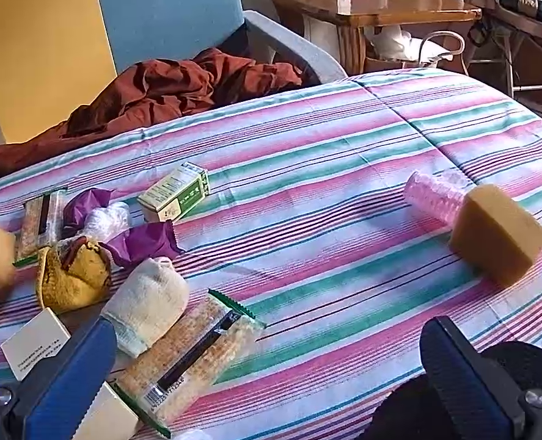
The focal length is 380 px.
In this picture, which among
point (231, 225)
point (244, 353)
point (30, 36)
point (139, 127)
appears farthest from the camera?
point (30, 36)

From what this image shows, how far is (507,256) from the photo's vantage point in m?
0.236

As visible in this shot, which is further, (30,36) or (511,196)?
(30,36)

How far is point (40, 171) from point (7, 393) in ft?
1.524

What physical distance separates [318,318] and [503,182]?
257 millimetres

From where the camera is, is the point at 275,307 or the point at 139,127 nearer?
the point at 275,307

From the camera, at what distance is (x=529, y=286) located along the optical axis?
25.5 cm

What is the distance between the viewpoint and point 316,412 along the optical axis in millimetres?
212

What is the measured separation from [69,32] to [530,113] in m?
1.106

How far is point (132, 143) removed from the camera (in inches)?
18.21

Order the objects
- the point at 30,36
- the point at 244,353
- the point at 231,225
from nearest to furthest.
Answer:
the point at 244,353 < the point at 231,225 < the point at 30,36

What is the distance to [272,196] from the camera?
363 millimetres

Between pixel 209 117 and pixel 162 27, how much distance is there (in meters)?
0.611

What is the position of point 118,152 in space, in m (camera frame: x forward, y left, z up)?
(0.450, 0.196, 0.084)

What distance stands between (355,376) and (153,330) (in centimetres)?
13.7

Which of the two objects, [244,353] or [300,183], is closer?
[244,353]

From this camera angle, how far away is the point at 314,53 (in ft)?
2.051

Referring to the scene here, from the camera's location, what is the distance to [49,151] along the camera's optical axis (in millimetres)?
481

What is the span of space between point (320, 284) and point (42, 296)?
228 mm

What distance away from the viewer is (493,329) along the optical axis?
0.234m

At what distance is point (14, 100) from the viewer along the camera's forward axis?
85.4cm

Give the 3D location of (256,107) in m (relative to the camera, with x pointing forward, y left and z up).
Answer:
(0.497, 0.020, 0.154)

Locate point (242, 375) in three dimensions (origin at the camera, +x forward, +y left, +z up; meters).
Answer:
(0.236, 0.019, -0.104)
